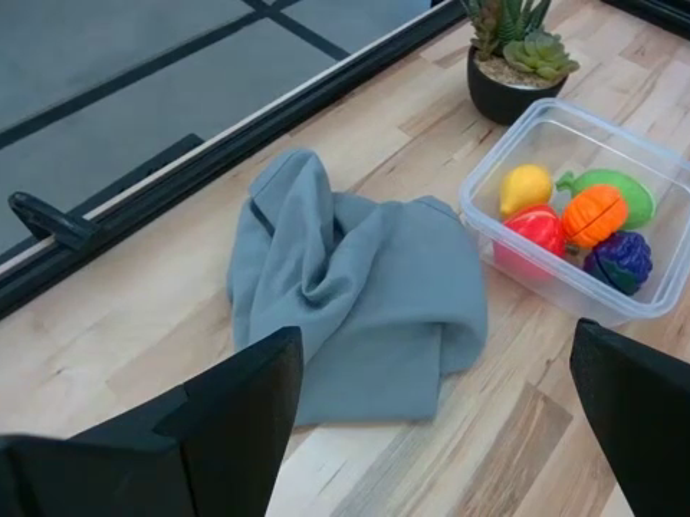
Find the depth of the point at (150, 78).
1.827 meters.
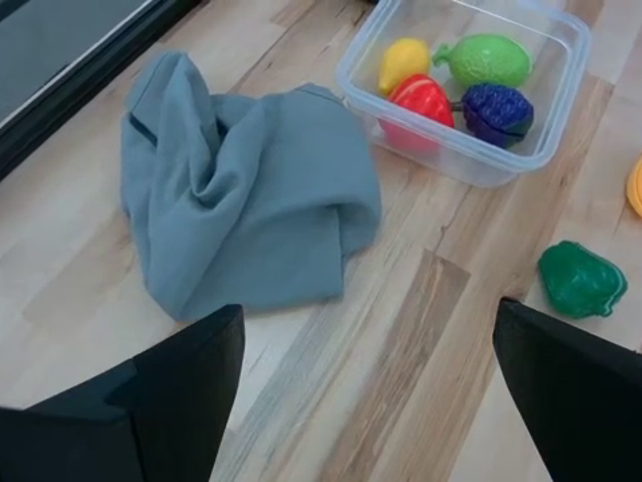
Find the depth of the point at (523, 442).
0.283 meters.
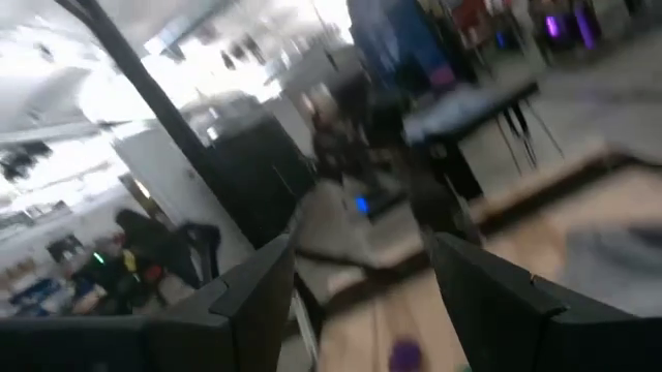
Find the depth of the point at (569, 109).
3.179 meters.
